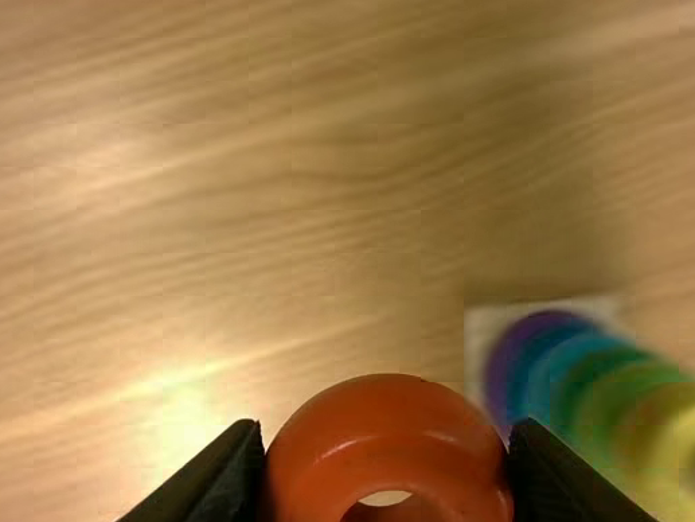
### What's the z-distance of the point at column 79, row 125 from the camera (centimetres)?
The camera is 27.4 cm from the point at column 79, row 125.

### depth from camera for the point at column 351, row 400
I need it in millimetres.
About 83 mm.

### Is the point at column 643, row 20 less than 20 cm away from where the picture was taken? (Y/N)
N

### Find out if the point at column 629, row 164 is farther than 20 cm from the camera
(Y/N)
Y

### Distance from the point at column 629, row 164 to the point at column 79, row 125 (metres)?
roughly 0.298 m

